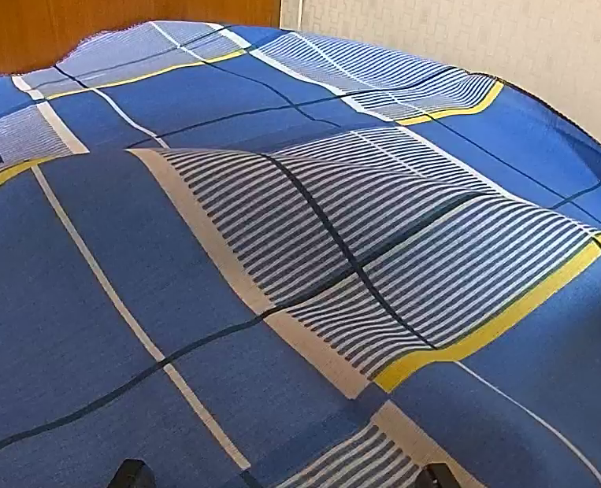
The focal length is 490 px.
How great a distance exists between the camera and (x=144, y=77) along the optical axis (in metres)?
0.337

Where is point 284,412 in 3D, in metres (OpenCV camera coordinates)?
(-0.004, 0.047, 0.129)

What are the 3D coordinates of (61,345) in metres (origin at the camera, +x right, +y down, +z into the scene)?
(-0.077, 0.030, 0.140)

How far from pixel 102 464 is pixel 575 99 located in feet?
1.316

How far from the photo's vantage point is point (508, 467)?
112 millimetres

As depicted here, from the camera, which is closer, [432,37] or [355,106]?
[355,106]

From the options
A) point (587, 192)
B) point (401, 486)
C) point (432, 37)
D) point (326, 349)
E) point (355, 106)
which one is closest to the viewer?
point (401, 486)

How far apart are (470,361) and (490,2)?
34.4 centimetres

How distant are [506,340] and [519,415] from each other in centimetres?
3.6

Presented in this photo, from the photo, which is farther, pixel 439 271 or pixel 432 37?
pixel 432 37

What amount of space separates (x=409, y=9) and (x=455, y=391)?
0.400 meters

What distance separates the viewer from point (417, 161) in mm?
263

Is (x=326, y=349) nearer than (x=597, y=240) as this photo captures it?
Yes

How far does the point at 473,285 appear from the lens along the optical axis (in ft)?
0.558

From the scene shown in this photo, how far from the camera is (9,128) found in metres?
0.267

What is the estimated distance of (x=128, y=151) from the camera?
7.30 inches

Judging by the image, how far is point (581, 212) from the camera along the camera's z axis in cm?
25.3

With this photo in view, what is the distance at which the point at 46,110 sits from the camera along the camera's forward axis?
28.5cm

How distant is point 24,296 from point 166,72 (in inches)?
9.60

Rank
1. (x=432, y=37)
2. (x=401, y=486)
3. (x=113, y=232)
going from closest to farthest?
(x=401, y=486) < (x=113, y=232) < (x=432, y=37)

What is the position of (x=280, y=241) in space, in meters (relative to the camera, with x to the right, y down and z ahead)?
(-0.007, -0.001, 0.176)

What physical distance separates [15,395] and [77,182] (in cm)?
8.6

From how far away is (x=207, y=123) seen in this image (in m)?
0.277
